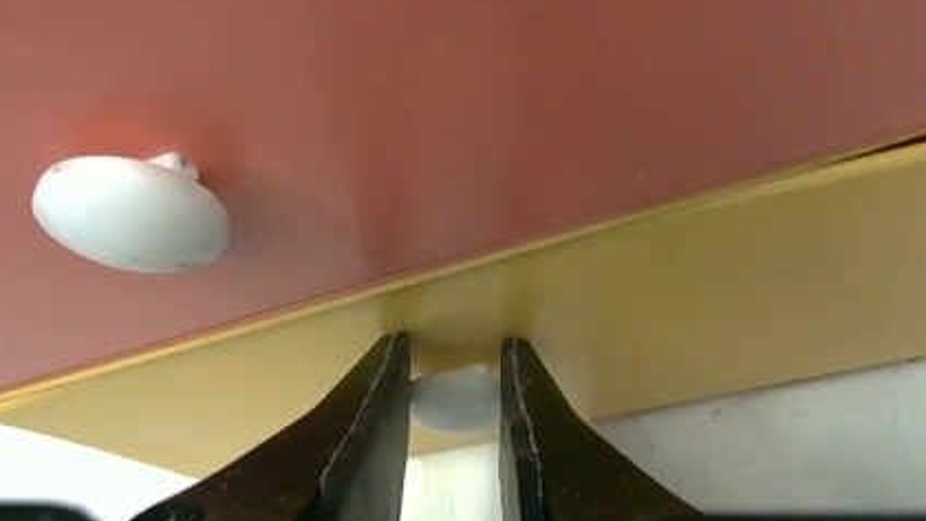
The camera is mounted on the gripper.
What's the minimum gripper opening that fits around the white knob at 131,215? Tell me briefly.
About 21mm, judging by the image.
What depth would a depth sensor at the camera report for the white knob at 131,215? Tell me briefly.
I'd say 94mm.
